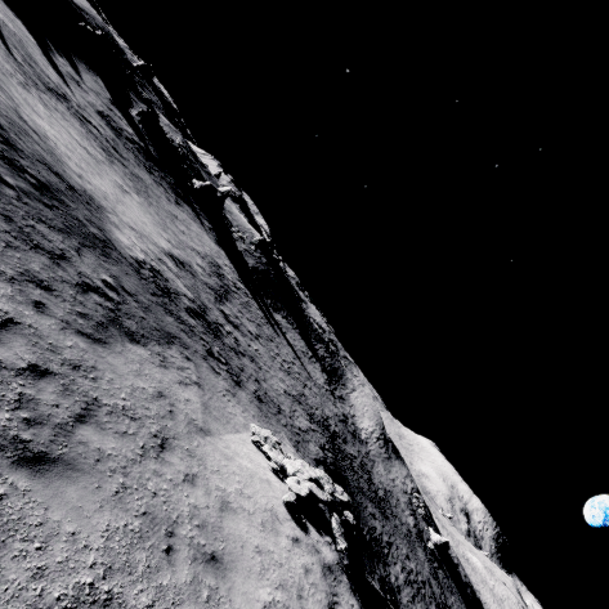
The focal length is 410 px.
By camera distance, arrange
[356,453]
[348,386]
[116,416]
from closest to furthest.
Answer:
[116,416] → [356,453] → [348,386]

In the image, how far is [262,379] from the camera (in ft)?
95.0

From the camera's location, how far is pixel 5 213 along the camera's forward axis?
1018cm

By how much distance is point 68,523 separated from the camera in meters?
5.96

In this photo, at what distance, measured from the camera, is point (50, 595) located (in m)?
5.00

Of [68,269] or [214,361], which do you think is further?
[214,361]

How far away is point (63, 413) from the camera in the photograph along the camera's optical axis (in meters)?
7.44

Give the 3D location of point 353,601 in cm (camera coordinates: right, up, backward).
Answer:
(141, -870, -1149)

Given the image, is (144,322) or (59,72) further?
(59,72)

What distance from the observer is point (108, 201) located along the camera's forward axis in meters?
20.1

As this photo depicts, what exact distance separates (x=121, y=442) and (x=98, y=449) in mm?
743

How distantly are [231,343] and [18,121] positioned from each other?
15.3 meters

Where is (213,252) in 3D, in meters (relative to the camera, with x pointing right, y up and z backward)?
(-10.04, 5.46, -45.62)

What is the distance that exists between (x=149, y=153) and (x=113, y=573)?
48560mm

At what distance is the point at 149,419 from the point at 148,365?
2.36m

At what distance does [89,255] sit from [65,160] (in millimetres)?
6913

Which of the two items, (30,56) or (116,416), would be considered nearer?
(116,416)

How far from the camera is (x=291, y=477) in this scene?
14038 millimetres

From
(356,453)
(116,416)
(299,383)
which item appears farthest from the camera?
(356,453)

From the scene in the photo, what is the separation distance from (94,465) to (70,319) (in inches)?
153

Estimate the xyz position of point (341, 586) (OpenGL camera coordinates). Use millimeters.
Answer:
(1082, -8325, -11624)

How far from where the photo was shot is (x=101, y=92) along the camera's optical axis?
44.9 metres

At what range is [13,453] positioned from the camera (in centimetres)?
599
